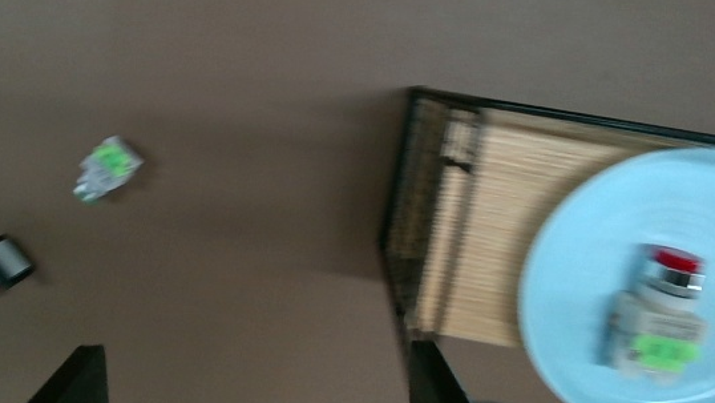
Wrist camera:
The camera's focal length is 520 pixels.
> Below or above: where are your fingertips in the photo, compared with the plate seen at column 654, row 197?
below
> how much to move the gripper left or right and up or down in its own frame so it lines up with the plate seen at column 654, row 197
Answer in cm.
right 22.7 cm, up 2.7 cm
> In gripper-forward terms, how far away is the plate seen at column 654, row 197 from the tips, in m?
0.146 m
